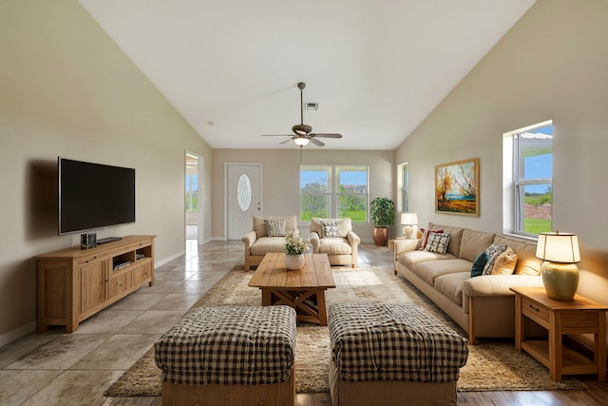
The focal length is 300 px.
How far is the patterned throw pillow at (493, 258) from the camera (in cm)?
304.3
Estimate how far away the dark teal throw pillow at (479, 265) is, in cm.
313.9
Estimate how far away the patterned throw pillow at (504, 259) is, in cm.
290.0
